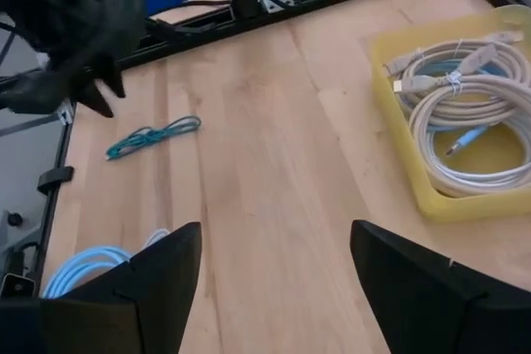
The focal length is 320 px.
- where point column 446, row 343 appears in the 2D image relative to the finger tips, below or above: below
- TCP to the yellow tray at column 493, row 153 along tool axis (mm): 257
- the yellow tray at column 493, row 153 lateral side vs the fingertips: right
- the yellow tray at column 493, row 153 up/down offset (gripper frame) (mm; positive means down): 45
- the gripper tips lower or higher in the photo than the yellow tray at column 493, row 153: lower
